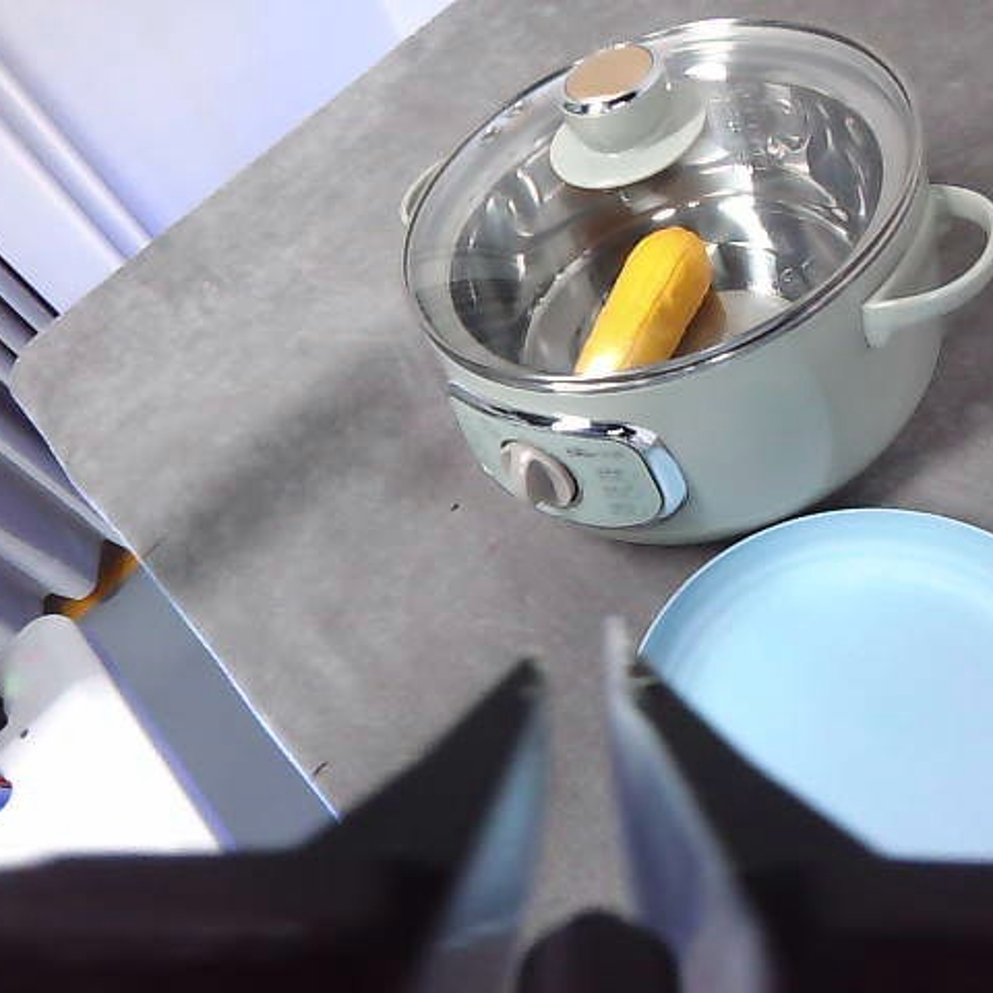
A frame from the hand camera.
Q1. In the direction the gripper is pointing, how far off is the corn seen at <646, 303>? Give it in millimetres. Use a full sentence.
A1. The approach depth from the fingertips to the corn seen at <646, 303> is about 351 mm.

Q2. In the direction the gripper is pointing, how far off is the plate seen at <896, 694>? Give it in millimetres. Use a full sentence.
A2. The approach depth from the fingertips to the plate seen at <896, 694> is about 218 mm.

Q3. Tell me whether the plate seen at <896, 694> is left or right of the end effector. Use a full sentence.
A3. To center on the plate seen at <896, 694>, the arm must translate right.

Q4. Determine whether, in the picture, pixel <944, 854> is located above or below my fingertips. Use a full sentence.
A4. Pixel <944, 854> appears below the fingertips in the picture.

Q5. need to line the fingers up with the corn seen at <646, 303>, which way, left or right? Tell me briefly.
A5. The corn seen at <646, 303> lies to the gripper's right.

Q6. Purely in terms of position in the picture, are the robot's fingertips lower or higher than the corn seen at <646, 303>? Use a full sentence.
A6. The robot's fingertips are lower in the picture.

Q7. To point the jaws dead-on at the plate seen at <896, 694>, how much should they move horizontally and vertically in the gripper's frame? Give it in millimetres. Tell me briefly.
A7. Go 131 mm right and 147 mm down.

